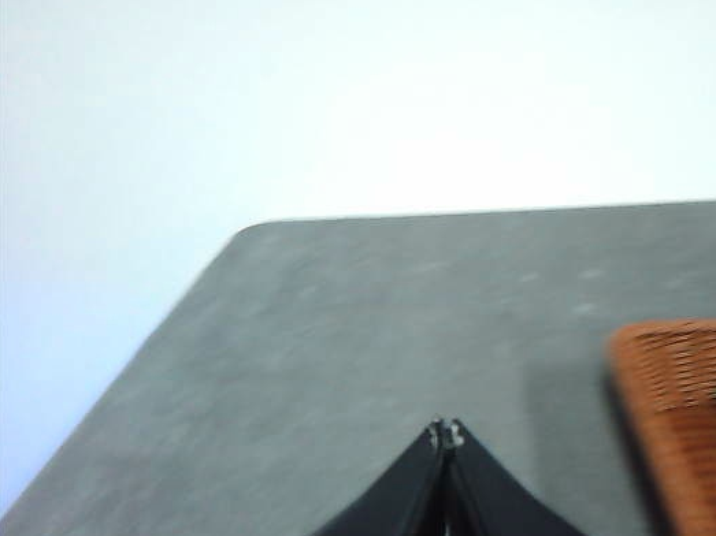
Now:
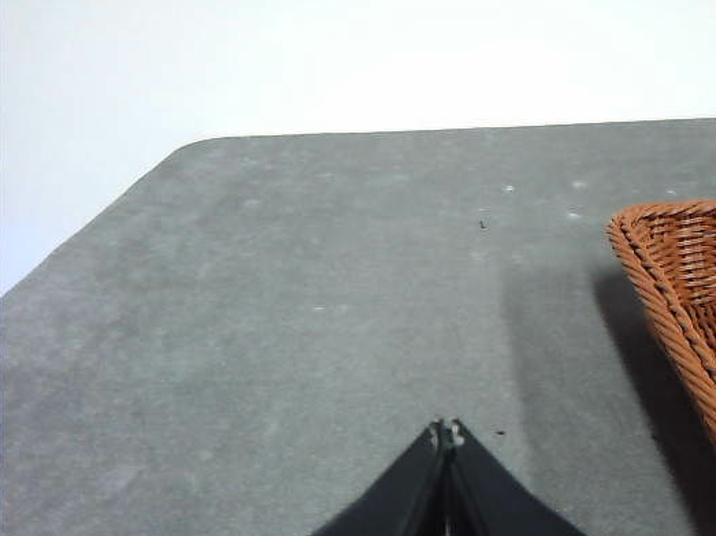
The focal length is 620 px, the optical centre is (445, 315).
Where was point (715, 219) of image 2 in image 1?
[702, 336]
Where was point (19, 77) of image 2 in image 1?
[100, 171]
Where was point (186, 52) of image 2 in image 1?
[246, 150]
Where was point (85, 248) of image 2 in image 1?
[170, 338]
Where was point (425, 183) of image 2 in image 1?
[455, 272]
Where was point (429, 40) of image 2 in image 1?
[458, 138]
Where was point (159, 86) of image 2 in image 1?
[222, 179]
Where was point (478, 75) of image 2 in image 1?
[501, 167]
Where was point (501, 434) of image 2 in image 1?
hidden
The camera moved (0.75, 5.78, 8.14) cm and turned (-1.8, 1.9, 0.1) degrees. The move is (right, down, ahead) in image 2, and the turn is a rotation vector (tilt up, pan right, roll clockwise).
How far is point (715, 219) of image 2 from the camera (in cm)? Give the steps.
Match in image 1: (702, 336)
Lens distortion: small
With the camera's turn undone = (702, 336) rotated by (1.8, -1.9, -0.1) degrees = (678, 316)
Disparity in y = 316 - 219 = 97 px
Pixels from centre = 316 - 315 = 1 px
Depth = (focal length * move down - pixels from centre * move ahead) / disparity = (620 * 5.78 - 1 * 8.14) / 97 = (3583.6 - 8.14) / 97 = 3575.46 / 97 = 36.9 cm
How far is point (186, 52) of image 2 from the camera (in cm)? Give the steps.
Match in image 1: (246, 150)
Lens distortion: small
With the camera's turn undone = (246, 150) rotated by (1.8, -1.9, -0.1) degrees = (221, 127)
Disparity in y = 127 - 52 = 75 px
Pixels from centre = 127 - 315 = -188 px
Depth = (focal length * move down - pixels from centre * move ahead) / disparity = (620 * 5.78 - (-188) * 8.14) / 75 = (3583.6 - (-1530.32)) / 75 = 5113.92 / 75 = 68.2 cm
